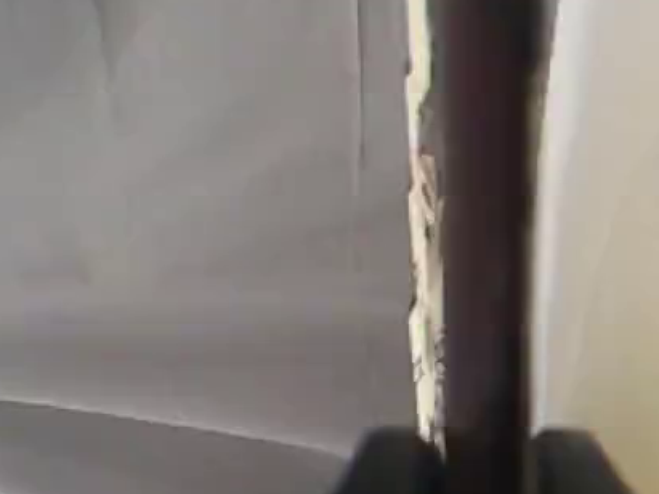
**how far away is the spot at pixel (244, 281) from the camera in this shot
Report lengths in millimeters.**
1703

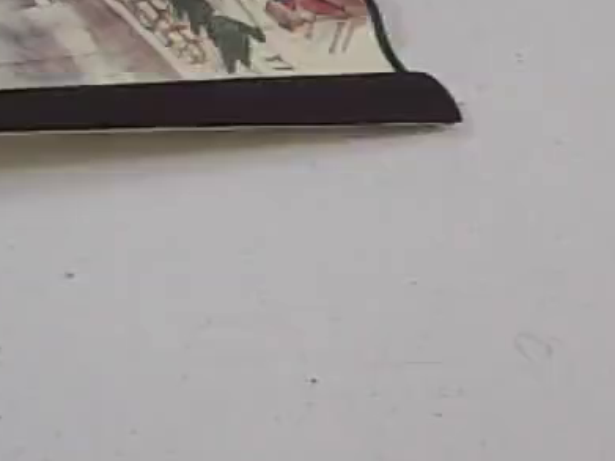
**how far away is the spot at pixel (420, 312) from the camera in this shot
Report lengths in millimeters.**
389

